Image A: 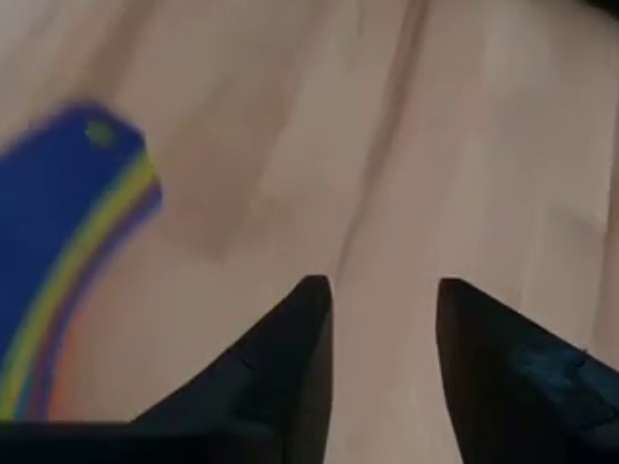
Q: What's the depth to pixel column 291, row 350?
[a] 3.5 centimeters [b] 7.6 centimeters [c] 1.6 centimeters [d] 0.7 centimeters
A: b
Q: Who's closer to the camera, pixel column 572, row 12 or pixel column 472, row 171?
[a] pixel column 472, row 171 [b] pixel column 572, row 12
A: a
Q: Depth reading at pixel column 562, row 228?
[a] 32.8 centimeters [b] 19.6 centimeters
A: a
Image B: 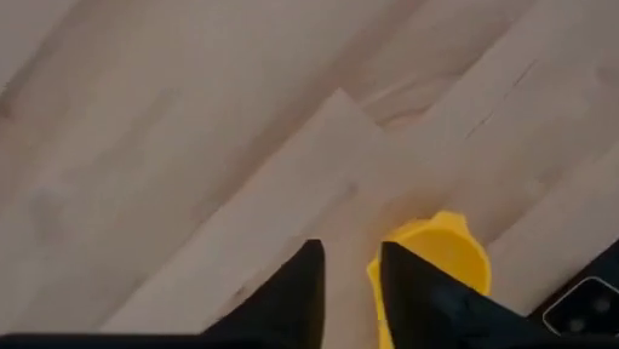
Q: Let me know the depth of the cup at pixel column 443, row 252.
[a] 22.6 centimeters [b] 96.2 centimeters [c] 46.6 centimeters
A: a
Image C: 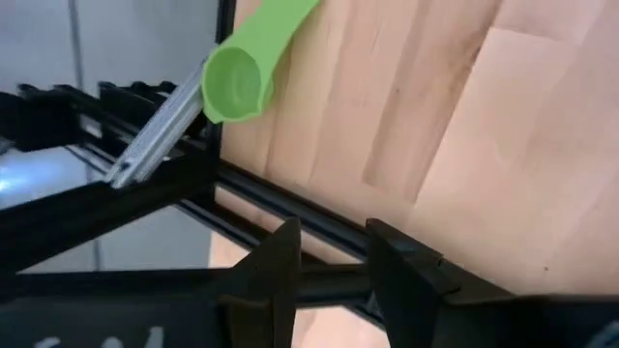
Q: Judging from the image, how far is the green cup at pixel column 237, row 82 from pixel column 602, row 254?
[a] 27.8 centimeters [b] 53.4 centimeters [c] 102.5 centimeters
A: a
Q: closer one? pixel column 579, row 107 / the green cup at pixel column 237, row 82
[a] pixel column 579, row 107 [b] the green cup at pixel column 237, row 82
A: a
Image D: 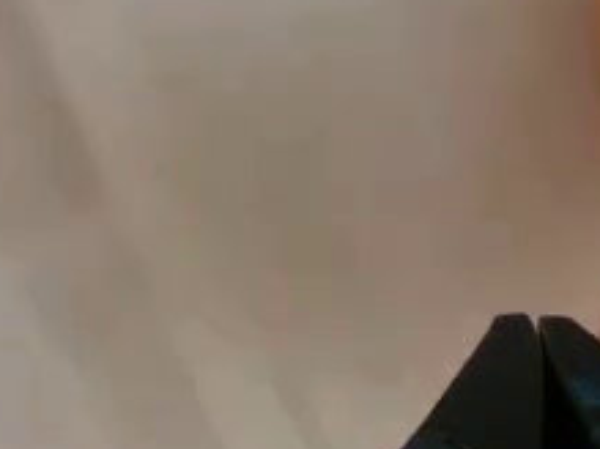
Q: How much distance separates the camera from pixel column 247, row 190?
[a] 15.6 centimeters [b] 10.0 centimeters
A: a
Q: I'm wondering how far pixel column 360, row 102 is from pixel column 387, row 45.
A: 1.1 centimeters.
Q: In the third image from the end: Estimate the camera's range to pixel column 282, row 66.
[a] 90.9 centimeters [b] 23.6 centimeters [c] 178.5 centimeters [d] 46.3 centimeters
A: b
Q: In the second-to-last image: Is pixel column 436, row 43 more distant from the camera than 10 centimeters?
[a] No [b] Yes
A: b
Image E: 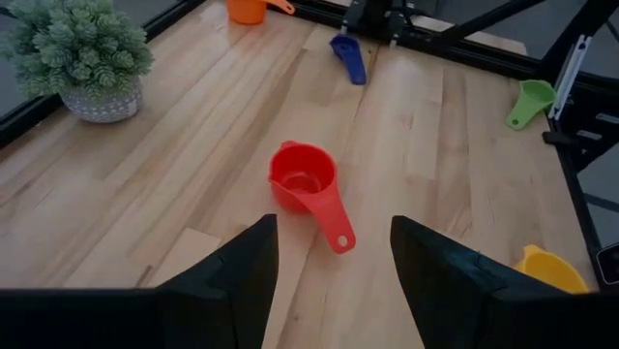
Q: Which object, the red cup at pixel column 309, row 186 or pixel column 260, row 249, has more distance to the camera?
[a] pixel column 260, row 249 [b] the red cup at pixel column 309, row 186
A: b
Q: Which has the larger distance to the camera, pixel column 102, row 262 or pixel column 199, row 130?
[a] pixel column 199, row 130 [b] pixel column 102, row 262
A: a
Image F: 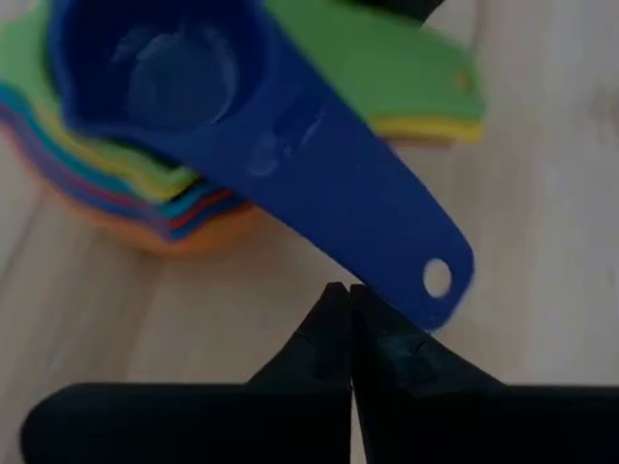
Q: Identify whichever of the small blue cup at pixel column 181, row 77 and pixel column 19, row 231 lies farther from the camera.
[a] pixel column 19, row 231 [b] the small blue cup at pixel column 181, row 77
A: a
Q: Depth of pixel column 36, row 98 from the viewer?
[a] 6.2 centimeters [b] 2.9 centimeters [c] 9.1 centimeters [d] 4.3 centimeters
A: c
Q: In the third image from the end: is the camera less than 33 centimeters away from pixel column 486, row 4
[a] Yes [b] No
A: a
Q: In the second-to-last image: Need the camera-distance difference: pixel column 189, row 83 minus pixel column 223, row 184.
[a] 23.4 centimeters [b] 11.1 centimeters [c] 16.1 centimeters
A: b
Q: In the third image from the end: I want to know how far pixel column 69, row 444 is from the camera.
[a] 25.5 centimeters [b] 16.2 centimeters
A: b
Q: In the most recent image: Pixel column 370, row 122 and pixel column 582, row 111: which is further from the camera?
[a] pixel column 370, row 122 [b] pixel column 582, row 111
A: b
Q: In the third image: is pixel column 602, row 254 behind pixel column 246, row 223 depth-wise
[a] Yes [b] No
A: b
